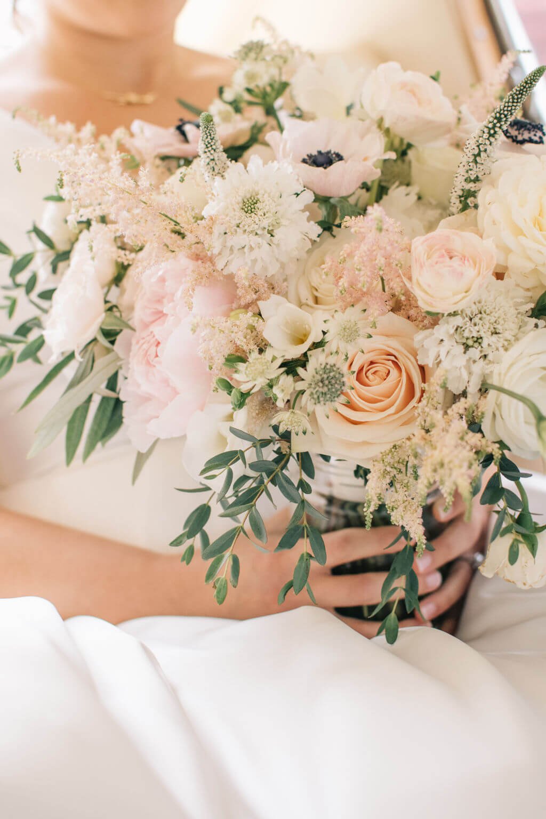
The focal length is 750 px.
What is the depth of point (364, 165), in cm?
45.8
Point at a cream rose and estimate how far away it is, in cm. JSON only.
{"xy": [372, 396], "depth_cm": 41.3}
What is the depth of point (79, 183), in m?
0.444
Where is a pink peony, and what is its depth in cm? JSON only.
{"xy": [168, 351], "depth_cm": 43.5}
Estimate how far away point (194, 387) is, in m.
0.449
